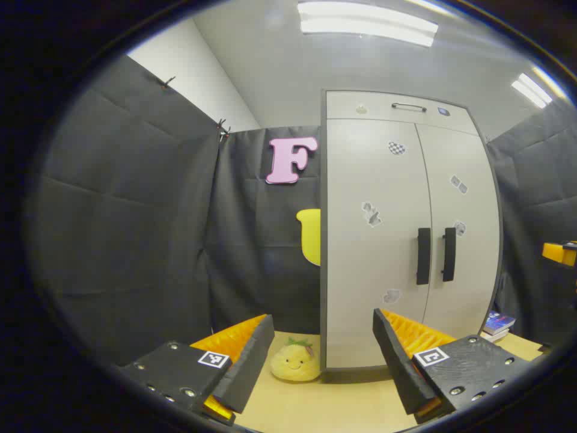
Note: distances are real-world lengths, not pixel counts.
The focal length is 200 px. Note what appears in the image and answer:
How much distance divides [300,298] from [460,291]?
0.774m

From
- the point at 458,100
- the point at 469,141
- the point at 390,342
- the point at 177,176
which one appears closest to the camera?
the point at 390,342

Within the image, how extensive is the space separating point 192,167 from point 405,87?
95.05 inches

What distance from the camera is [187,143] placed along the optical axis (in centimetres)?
86.7

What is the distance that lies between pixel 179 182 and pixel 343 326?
3.062 feet

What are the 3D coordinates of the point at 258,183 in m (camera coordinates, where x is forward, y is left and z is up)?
(1.053, 0.170, 0.206)

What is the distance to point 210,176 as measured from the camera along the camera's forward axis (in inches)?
41.88

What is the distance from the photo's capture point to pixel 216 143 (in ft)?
3.688

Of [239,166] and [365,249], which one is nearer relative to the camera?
[365,249]

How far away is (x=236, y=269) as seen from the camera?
3.228 ft

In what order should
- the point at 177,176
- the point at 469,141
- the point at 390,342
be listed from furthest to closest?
the point at 177,176
the point at 469,141
the point at 390,342

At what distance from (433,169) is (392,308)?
450 millimetres

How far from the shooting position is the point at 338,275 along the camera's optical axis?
1.384 feet

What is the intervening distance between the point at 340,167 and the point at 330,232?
0.187 meters

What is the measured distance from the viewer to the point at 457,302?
0.349 m

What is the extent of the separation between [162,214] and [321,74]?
2.182m

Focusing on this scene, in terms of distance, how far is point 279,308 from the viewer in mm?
951

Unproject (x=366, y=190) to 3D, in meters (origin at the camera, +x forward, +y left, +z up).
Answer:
(0.436, -0.189, 0.072)

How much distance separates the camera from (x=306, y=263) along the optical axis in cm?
95.5

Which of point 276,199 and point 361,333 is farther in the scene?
point 276,199

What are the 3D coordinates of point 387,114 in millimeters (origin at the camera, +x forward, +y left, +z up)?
(451, -287, 360)

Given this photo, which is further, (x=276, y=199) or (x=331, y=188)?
(x=276, y=199)

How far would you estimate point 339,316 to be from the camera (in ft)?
1.334
